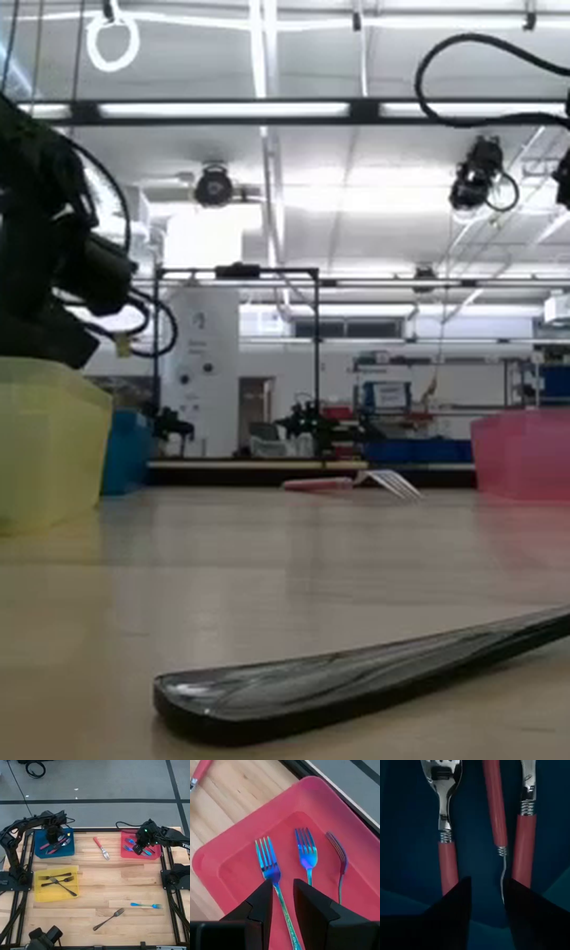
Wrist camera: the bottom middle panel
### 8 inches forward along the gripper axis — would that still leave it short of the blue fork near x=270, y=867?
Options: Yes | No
No

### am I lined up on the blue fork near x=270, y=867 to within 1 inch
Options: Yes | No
No

